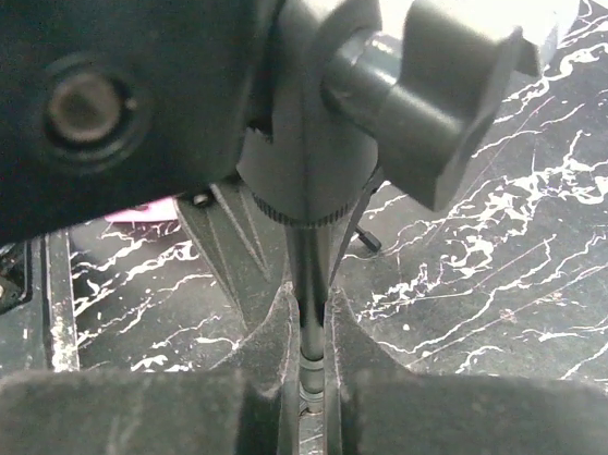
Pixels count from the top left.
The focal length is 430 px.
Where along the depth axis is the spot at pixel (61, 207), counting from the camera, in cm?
approximately 5.5 cm
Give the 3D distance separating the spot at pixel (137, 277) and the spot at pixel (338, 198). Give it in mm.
approximately 405 mm
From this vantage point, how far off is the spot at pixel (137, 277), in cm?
approximately 44.9 cm
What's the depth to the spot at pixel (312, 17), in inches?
approximately 2.4 in
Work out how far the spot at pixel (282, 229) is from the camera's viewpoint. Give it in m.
approximately 0.177 m
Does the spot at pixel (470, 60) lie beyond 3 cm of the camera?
yep
